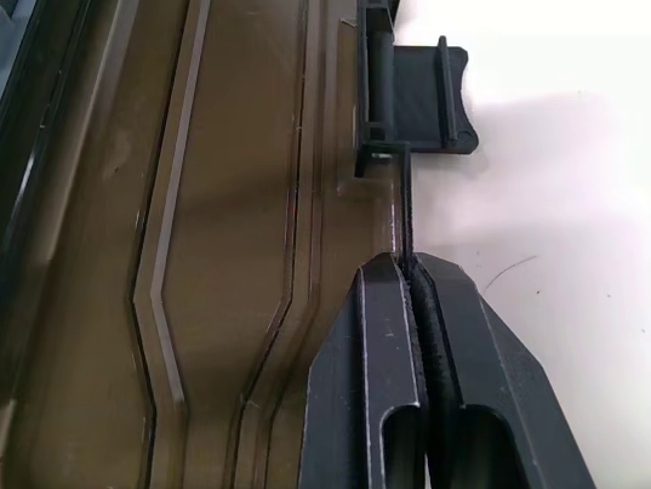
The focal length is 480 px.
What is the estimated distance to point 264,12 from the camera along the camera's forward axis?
131 millimetres

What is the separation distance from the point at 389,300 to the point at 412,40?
0.313 ft

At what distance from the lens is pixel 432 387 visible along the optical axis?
64 millimetres

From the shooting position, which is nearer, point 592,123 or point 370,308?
point 370,308

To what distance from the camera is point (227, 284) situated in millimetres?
101

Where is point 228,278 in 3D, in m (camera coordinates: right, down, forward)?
(-0.020, 0.007, 0.101)

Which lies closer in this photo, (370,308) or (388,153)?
(370,308)

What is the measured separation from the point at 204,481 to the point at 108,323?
0.036m

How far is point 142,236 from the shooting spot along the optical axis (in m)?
0.104

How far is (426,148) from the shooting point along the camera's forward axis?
10.9 centimetres

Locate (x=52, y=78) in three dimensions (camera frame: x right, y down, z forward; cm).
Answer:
(-6.4, -3.9, 11.3)

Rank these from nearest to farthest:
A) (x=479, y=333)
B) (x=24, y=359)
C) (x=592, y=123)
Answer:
(x=479, y=333), (x=24, y=359), (x=592, y=123)

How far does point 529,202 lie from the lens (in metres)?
0.118

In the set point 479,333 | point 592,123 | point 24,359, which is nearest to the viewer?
point 479,333

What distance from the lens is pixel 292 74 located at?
0.124 m

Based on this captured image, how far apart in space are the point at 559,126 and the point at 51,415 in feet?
0.444

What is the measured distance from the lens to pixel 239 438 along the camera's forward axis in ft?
0.285

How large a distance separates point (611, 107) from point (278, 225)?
0.321 feet

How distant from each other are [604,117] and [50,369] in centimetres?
14.6

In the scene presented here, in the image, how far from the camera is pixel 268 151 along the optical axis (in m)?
0.116

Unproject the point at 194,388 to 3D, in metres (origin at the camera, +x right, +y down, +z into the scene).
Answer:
(-0.025, 0.027, 0.091)

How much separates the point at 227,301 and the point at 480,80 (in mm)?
93

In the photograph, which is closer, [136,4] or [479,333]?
[479,333]
